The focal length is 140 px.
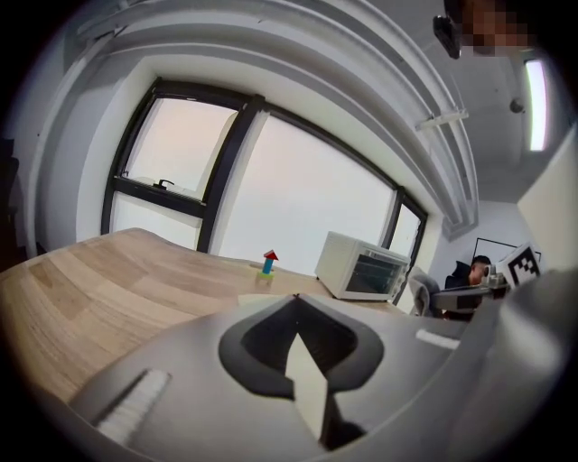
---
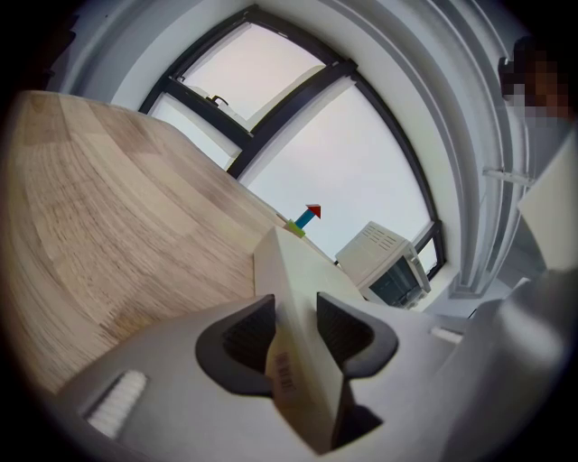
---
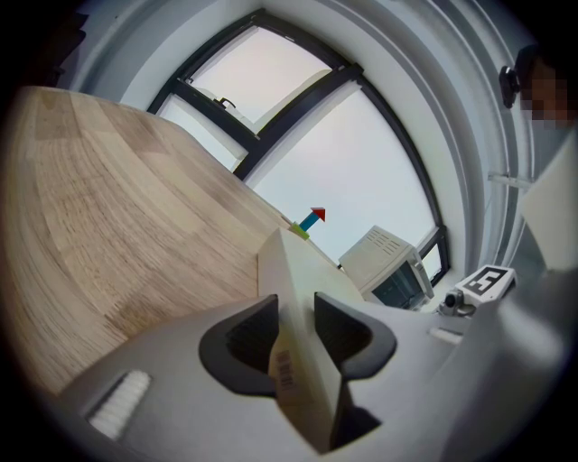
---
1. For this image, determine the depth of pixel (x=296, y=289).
12.7 cm
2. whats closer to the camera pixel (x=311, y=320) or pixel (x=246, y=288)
Pixel (x=311, y=320)
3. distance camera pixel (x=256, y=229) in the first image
95.3 cm
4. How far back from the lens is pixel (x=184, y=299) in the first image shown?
26.3 cm
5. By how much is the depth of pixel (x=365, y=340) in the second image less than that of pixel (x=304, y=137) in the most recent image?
69.7 cm
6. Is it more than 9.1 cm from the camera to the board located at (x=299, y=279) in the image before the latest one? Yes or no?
Yes
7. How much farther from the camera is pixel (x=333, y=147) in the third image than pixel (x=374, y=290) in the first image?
23.3 cm
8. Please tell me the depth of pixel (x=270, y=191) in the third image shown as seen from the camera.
85.3 cm
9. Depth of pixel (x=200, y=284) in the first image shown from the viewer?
34.2 cm
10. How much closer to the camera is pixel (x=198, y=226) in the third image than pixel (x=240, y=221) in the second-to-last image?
10.7 cm
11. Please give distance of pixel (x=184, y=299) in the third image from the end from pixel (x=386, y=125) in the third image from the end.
153.2 cm
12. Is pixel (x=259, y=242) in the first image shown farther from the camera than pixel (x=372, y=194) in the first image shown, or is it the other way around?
Pixel (x=372, y=194) in the first image shown
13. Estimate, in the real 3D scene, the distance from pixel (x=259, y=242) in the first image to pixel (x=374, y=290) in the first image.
77.5 cm
